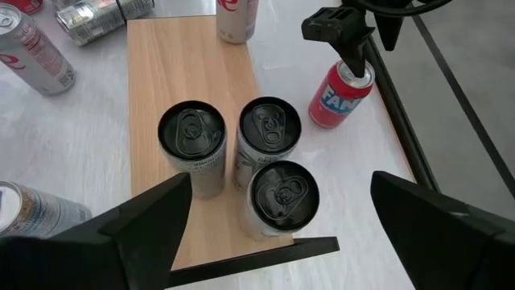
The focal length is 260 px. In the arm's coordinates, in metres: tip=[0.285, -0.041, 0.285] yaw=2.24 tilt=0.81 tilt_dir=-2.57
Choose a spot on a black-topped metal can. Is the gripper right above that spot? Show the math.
Black-topped metal can: at (283, 196)
Where the gripper would land: (257, 226)
Error right in the picture ≈ 0.018 m
Error up in the picture ≈ 0.021 m
Picture right, in the arm's axes = (cos(yaw), sin(yaw)) = (cos(2.24), sin(2.24)) = (-0.620, 0.784)
Picture up, in the arm's axes = (-sin(yaw), cos(yaw)) = (-0.784, -0.620)
Move = error right * picture right + error up * picture up = 0.018 * (-0.620, 0.784) + 0.021 * (-0.784, -0.620) = (-0.028, 0.001) m
Target = tip + move = (0.285, -0.041) + (-0.028, 0.001) = (0.257, -0.040) m
Length of the move = sqrt((-0.028)^2 + 0.001^2) = 0.028 m
Lined up (within 0.02 m)? 0.028 >= 0.02, so no
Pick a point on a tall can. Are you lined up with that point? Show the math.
Tall can: at (344, 89)
Where the gripper would land: (257, 226)
Error right in the picture ≈ 0.126 m
Error up in the picture ≈ 0.193 m
Picture right, in the arm's axes = (cos(yaw), sin(yaw)) = (cos(2.24), sin(2.24)) = (-0.620, 0.784)
Picture up, in the arm's axes = (-sin(yaw), cos(yaw)) = (-0.784, -0.620)
Move = error right * picture right + error up * picture up = 0.126 * (-0.620, 0.784) + 0.193 * (-0.784, -0.620) = (-0.229, -0.021) m
Target = tip + move = (0.285, -0.041) + (-0.229, -0.021) = (0.056, -0.062) m
Length of the move = sqrt((-0.229)^2 + (-0.021)^2) = 0.230 m
Lined up (within 0.02 m)? 0.230 >= 0.02, so no
